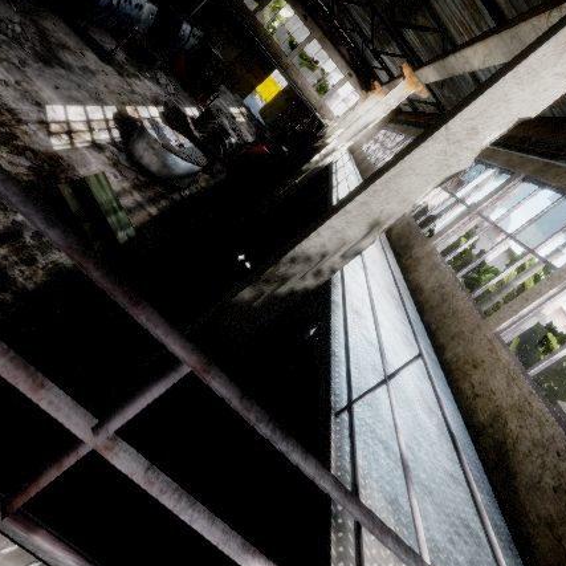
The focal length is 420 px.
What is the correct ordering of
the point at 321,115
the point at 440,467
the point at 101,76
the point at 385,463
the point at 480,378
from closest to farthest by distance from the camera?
the point at 385,463 < the point at 440,467 < the point at 480,378 < the point at 101,76 < the point at 321,115

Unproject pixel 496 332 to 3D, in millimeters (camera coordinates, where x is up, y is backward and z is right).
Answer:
(-706, -5888, 3108)

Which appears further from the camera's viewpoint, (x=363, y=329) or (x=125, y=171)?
(x=125, y=171)

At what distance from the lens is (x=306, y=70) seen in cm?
5298

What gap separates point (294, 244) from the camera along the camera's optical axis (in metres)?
4.35

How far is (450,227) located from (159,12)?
22.2m

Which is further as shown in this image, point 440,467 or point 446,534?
point 440,467

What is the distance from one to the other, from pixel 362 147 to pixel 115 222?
2835 cm

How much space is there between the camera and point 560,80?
3317mm

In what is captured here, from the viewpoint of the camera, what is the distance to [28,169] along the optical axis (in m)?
8.71

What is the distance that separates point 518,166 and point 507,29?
15.2 ft

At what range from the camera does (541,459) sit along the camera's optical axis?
13.4 ft

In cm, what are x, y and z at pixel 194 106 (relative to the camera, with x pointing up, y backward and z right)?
(881, -2101, -430)

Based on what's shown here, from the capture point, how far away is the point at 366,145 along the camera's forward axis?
33.4 m

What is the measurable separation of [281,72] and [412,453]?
32.2 m

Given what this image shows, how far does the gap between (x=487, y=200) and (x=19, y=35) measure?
12619 millimetres

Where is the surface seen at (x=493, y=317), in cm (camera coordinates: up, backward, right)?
(-51, -608, 318)

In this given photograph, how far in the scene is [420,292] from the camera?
831 centimetres

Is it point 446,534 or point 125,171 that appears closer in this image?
point 446,534

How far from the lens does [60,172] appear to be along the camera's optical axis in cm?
940

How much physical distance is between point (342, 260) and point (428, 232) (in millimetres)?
60956

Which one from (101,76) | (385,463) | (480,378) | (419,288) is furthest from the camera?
(101,76)

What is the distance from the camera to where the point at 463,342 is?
6213 millimetres
